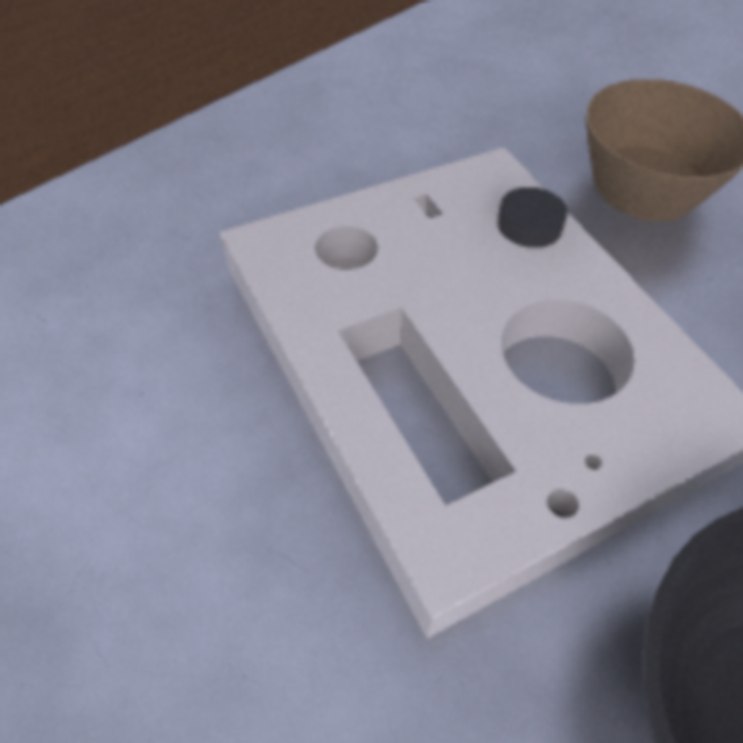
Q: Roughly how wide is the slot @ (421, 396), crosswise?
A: 2.7 centimetres
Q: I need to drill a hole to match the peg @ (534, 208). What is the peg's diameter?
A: 2.9 centimetres
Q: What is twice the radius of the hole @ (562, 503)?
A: 1.0 centimetres
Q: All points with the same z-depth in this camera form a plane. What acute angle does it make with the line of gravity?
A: 53 deg
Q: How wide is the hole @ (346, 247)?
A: 2.6 centimetres
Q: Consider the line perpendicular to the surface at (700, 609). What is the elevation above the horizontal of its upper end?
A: 42 deg
